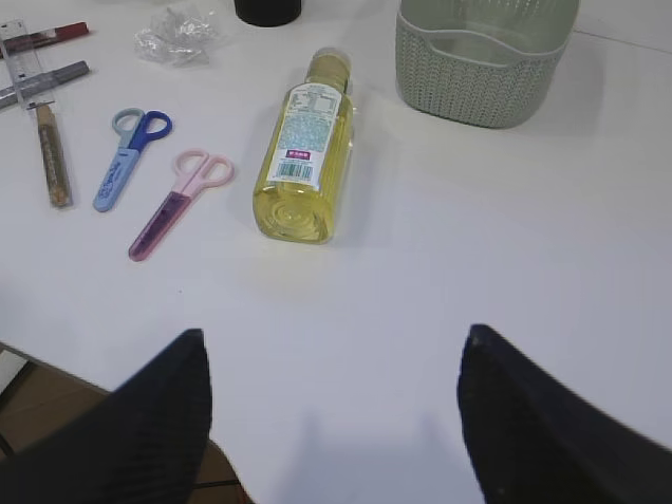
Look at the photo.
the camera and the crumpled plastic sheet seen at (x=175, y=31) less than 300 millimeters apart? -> nope
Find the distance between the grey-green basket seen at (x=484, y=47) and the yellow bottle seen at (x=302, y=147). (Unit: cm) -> 17.5 centimeters
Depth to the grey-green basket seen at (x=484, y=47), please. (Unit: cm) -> 42.3 centimeters
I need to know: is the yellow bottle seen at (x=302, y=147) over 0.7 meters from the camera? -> nope
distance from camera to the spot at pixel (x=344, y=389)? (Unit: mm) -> 348 millimeters
